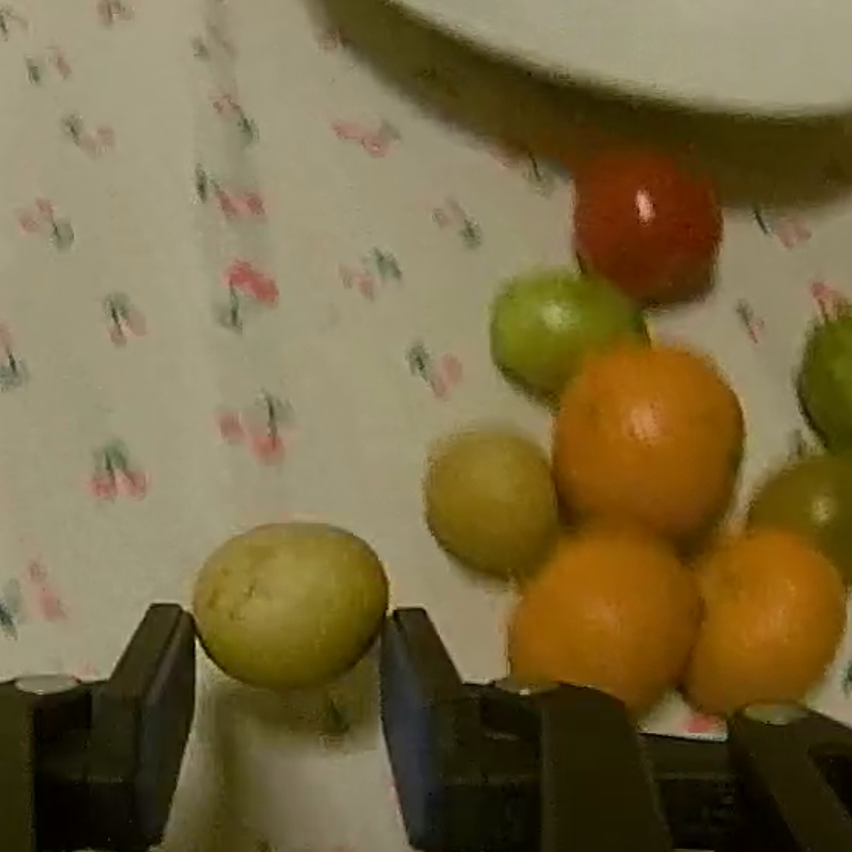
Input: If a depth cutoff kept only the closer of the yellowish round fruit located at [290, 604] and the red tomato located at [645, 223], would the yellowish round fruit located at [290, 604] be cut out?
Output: no
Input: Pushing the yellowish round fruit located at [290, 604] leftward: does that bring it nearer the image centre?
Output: no
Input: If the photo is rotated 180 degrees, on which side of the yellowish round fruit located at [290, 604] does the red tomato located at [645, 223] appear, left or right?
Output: left
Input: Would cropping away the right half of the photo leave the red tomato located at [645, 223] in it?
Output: no
